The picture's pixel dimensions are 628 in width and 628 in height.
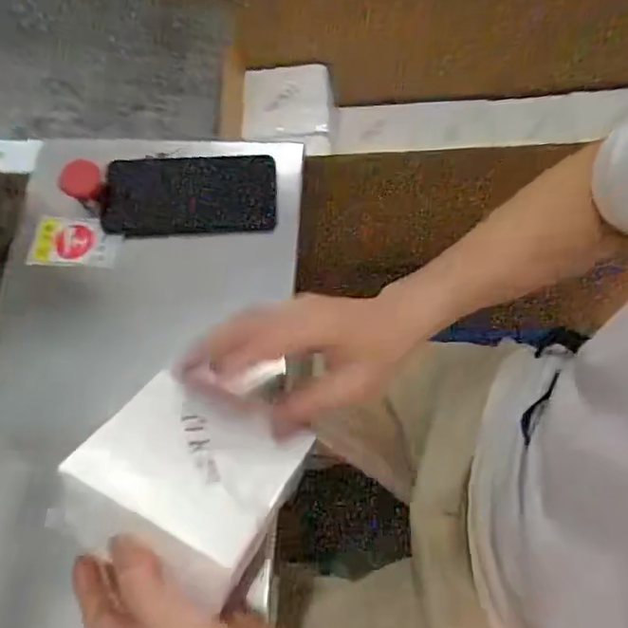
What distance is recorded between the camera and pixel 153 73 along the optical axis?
656 millimetres

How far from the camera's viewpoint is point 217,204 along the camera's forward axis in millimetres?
585

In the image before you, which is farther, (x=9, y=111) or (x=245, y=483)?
(x=9, y=111)

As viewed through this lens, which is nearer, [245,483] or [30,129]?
[245,483]

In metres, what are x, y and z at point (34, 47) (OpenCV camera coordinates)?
(-0.291, -0.277, 0.597)

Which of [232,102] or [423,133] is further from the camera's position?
[423,133]

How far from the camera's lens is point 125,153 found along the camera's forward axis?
1.881 ft

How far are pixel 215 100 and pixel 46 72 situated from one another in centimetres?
19.2

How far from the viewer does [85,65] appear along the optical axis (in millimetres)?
630

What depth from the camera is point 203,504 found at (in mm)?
333

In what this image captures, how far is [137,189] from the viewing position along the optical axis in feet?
1.839

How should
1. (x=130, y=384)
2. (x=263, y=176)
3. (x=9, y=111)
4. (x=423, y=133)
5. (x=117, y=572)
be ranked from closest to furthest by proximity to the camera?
1. (x=117, y=572)
2. (x=263, y=176)
3. (x=9, y=111)
4. (x=130, y=384)
5. (x=423, y=133)

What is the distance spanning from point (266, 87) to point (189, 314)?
0.321 meters

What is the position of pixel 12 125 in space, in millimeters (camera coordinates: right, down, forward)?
(-354, -222, 674)

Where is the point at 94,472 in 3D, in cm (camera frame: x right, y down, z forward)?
(-12.7, 9.2, 33.3)

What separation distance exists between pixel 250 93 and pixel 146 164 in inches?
10.14

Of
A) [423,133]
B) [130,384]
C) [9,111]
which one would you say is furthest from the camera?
[423,133]

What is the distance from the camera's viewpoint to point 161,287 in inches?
27.79

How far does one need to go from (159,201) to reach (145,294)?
0.541 feet

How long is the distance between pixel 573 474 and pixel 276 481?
22.6 centimetres

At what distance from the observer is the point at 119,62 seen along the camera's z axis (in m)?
0.635

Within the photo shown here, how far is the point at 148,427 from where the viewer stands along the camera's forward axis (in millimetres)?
366

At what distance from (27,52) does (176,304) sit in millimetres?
318
